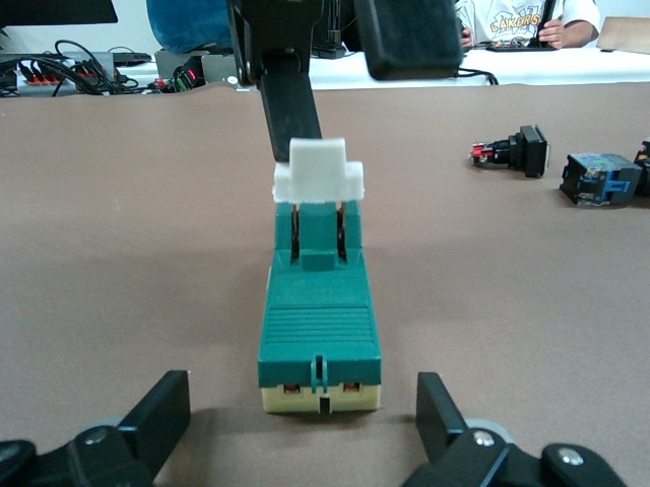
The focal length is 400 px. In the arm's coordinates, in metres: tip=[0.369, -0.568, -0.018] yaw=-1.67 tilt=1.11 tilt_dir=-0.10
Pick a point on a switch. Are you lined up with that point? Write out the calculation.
Switch: at (320, 325)
Where the gripper would land if lowered vertically: (303, 396)
Gap right in the image ≈ 0.008 m
Gap up in the image ≈ 0.003 m
Image right, in the arm's axes = (cos(yaw), sin(yaw)) = (cos(-1.67), sin(-1.67)) = (-0.099, -0.995)
Image up, in the arm's axes = (-sin(yaw), cos(yaw)) = (0.995, -0.099)
Move = gap right · image right + gap up · image up = 0.008 · (-0.099, -0.995) + 0.003 · (0.995, -0.099) = (0.002, -0.008) m
Goal = tip + move = (0.369, -0.568) + (0.002, -0.008) = (0.371, -0.576) m
Distance to move = √(0.002² + (-0.008)²) = 0.008 m
Lined up (within 0.02 m)? 0.008 < 0.02, so yes
